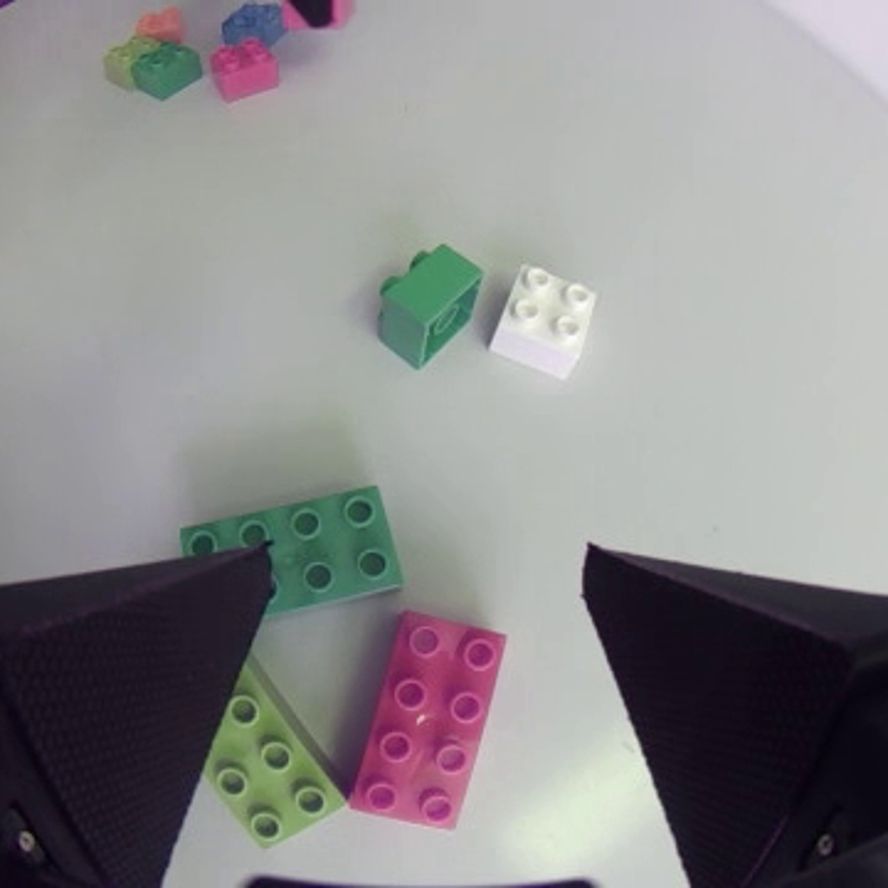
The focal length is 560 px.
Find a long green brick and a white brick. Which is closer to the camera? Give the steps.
Long green brick: at (297, 548), depth ≈ 15.7 cm
White brick: at (543, 324), depth ≈ 19.7 cm
Depths: 15.7 < 19.7
Closer to the camera: long green brick
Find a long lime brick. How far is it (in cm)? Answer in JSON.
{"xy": [272, 763], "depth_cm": 13.1}
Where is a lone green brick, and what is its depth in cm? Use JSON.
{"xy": [427, 304], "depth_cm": 18.2}
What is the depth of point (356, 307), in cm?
21.5
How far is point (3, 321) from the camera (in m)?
0.195
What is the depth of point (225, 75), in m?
0.245
